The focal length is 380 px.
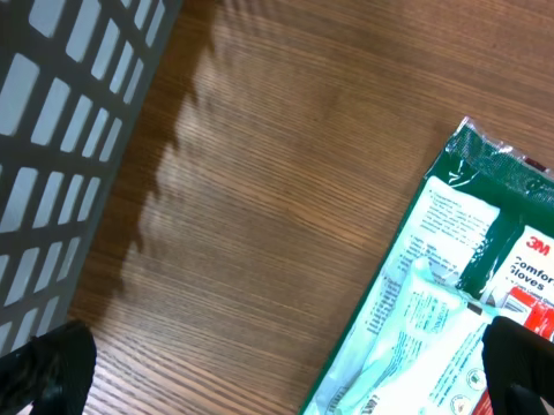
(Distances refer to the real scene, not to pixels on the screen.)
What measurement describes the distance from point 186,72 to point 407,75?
0.525 feet

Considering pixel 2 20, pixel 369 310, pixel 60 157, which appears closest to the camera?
pixel 2 20

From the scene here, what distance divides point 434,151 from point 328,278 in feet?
0.389

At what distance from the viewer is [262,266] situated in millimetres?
266

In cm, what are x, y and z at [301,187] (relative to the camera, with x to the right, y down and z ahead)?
(1.8, -1.4, 26.7)

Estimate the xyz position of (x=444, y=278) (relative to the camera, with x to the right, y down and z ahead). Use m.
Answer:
(0.114, 0.048, 0.250)

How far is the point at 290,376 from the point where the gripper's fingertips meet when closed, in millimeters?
189

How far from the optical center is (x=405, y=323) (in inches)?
9.05

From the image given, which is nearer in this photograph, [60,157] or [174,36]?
[60,157]

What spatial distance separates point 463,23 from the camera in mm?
267

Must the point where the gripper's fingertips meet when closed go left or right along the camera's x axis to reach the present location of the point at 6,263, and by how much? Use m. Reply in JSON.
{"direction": "left", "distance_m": 0.114}

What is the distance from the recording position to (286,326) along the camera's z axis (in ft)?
0.868

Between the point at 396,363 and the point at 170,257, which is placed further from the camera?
the point at 170,257

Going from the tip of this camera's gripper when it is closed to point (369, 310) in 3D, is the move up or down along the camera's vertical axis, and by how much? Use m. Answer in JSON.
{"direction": "down", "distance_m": 0.037}

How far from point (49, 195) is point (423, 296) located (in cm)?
21.1

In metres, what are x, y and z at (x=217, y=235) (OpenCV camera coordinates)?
(-0.042, 0.020, 0.268)

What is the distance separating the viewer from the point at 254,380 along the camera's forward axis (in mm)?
265

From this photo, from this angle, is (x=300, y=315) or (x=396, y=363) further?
(x=300, y=315)

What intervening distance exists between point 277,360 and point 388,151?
0.168 metres

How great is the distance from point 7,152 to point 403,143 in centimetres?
22.9

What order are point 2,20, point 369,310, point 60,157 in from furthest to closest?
point 369,310, point 60,157, point 2,20

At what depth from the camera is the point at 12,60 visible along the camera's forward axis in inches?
4.73

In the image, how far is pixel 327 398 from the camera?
256 millimetres

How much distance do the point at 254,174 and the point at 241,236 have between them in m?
0.045

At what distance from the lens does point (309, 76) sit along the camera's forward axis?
0.882 feet

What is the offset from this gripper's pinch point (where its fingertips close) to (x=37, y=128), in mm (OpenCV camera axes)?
(-94, -64, 50)

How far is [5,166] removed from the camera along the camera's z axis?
0.446 feet
